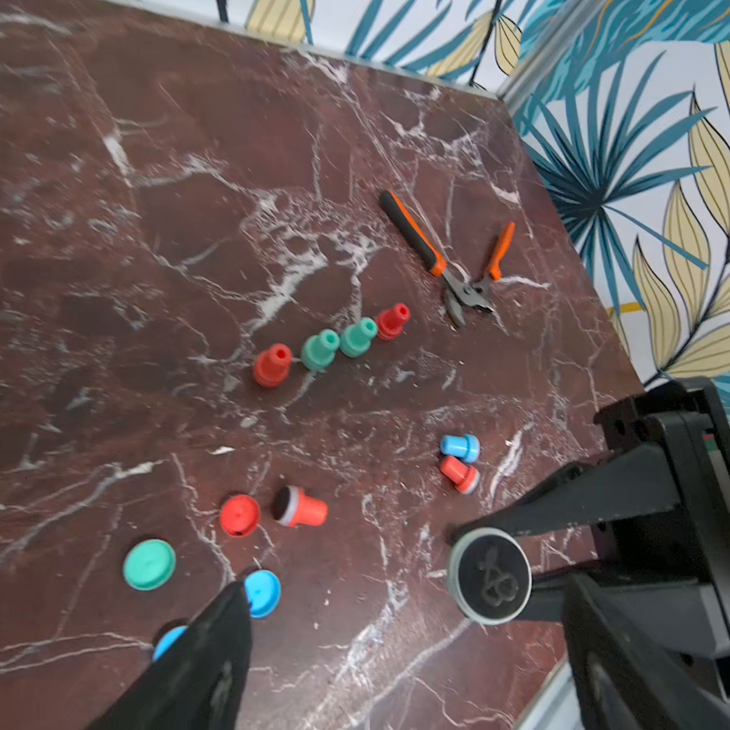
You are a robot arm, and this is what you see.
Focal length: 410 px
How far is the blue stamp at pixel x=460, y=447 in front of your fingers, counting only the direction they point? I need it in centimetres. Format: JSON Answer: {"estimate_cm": 26.3}
